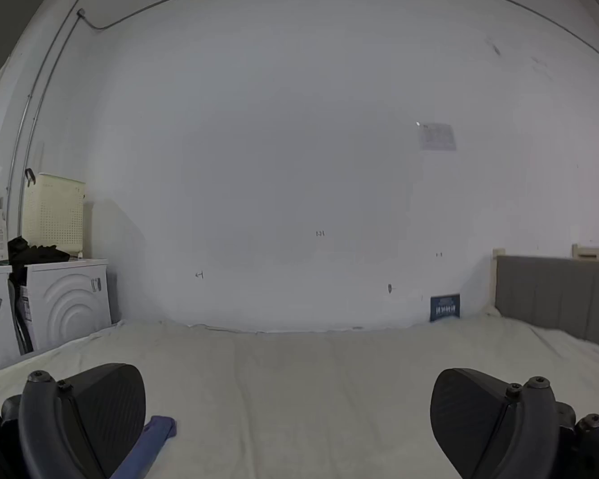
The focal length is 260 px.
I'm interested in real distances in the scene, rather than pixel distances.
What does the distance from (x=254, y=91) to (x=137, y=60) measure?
108.7cm

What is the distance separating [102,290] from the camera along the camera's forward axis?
1.163 m

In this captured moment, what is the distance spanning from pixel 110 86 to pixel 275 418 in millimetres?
2291

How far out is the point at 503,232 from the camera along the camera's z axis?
3.731 feet

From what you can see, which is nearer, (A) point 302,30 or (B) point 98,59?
(A) point 302,30

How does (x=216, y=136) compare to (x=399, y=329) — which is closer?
(x=399, y=329)

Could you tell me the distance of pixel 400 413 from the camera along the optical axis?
0.459m

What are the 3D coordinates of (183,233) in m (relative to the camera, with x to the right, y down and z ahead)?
(-0.626, -0.034, 1.293)

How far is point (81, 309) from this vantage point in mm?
979

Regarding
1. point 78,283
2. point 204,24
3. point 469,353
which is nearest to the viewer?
point 469,353

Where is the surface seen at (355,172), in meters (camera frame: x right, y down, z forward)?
(0.279, -0.330, 1.223)

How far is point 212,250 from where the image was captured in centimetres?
127.4

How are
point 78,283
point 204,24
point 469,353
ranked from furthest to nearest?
1. point 204,24
2. point 78,283
3. point 469,353

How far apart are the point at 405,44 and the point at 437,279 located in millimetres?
1426

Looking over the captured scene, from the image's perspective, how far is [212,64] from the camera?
4.260 feet

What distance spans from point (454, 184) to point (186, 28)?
2.063 meters

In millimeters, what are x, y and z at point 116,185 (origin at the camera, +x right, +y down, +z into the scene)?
(-1180, -351, 1353)

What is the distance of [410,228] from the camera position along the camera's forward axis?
3.912 feet

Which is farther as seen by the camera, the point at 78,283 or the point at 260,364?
the point at 78,283

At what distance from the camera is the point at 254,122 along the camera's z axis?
1270 mm

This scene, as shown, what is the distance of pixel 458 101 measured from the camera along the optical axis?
1.184m

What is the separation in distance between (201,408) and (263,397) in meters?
0.158

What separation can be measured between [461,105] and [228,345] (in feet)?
5.723
